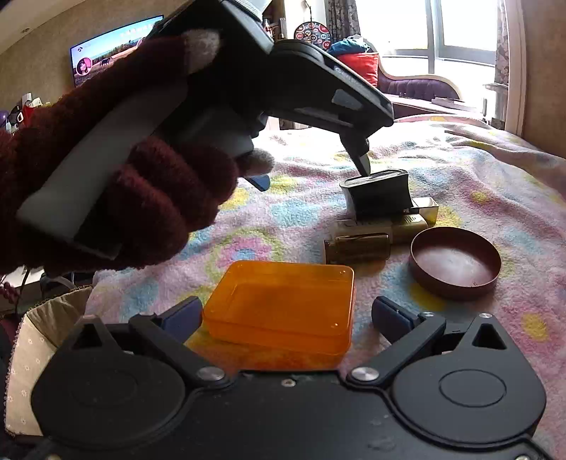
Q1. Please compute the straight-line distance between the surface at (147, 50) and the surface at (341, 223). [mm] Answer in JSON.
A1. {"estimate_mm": 182}

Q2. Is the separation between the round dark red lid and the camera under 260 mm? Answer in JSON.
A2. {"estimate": true}

